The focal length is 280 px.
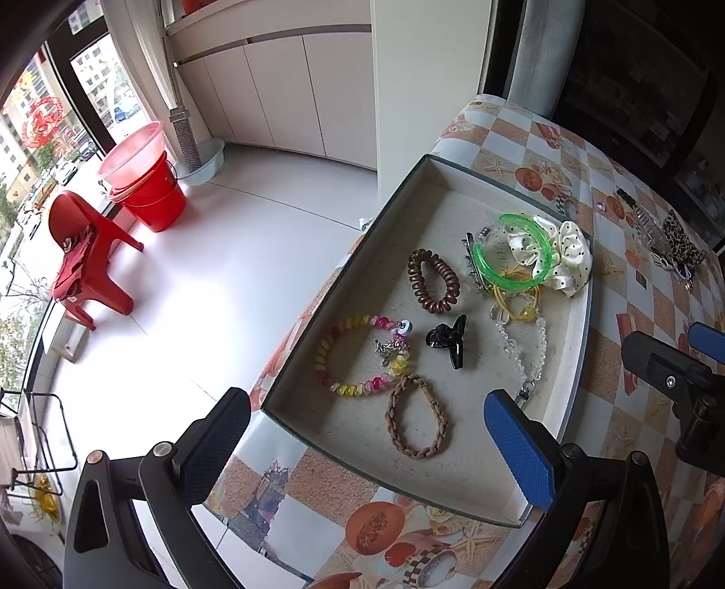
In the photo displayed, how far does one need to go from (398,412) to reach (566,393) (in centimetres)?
14.2

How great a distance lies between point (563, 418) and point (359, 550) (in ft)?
0.630

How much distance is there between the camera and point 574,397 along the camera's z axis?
0.167 meters

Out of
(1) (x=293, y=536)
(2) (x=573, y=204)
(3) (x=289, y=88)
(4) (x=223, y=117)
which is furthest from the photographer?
(4) (x=223, y=117)

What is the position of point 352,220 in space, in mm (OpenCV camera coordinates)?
(-51, -327, 994)

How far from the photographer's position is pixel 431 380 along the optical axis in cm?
20.9

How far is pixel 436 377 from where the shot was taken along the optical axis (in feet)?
0.689

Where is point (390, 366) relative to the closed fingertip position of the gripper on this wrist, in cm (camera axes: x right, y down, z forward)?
(1.9, 0.9, 8.3)

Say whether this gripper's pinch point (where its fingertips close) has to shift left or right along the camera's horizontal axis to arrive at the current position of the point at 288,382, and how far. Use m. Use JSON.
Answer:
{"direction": "left", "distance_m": 0.057}

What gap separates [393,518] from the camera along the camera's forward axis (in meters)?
0.172

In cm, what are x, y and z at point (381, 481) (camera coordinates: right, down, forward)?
(1.0, 11.2, 15.8)

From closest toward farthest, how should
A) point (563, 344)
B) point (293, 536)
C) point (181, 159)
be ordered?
point (293, 536) < point (563, 344) < point (181, 159)

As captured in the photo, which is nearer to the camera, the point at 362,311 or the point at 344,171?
the point at 362,311

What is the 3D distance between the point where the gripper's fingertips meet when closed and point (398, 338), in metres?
0.090

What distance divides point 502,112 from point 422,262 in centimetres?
41.3

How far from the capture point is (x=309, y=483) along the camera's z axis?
0.186 meters

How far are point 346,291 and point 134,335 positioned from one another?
114.3 cm

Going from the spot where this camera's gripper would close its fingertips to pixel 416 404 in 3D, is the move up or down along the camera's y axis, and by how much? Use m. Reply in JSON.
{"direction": "down", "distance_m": 0.038}

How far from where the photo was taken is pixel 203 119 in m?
1.072

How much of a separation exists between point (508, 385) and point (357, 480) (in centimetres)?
14.4

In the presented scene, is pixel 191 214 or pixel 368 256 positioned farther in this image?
pixel 191 214

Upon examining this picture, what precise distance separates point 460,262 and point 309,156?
3.894 feet

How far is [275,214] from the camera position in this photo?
1.040 metres

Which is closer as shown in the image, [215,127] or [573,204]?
[573,204]

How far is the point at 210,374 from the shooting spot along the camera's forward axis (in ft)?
2.646

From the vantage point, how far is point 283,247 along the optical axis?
0.974 metres

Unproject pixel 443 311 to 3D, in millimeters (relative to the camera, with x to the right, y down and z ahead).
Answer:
(62, 2, 217)
